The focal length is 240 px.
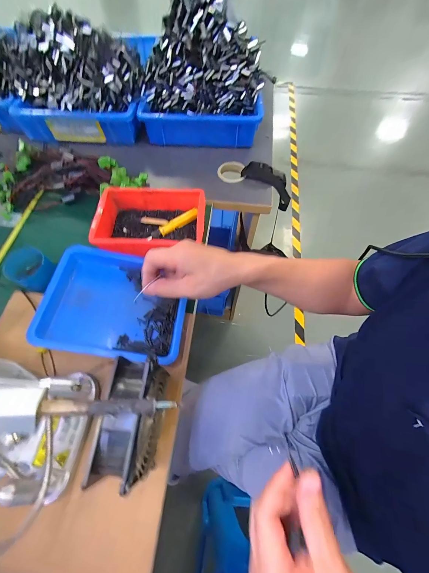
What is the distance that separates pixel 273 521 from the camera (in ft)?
0.633

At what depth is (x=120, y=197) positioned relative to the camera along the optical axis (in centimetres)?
46.7

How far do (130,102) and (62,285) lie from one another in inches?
18.25

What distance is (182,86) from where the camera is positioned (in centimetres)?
55.7

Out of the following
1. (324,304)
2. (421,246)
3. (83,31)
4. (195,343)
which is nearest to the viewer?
(421,246)

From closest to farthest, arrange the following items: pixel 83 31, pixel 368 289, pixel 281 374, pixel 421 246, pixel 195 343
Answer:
pixel 421 246 < pixel 368 289 < pixel 281 374 < pixel 83 31 < pixel 195 343

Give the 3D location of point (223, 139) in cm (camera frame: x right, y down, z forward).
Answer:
(1.7, -34.4, 56.7)

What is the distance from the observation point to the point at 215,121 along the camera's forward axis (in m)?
0.530

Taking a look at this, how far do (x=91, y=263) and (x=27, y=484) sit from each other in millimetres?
298

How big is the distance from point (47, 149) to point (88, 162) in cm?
16.9

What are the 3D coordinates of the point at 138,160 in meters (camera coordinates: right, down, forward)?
(-0.207, -0.334, 0.634)

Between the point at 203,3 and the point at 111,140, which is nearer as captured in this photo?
the point at 203,3

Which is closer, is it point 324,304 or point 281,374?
point 324,304

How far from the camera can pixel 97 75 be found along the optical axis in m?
0.515

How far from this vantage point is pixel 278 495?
0.203 m

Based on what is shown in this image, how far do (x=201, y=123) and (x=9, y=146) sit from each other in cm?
52.2

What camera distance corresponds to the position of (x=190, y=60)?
520mm

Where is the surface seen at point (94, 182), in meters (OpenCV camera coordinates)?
(-0.257, -0.218, 0.499)

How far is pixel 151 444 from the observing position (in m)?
0.262

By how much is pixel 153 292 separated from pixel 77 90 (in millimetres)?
545

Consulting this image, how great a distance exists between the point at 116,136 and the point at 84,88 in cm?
10.5

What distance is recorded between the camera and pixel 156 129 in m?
0.559

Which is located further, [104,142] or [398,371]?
[104,142]
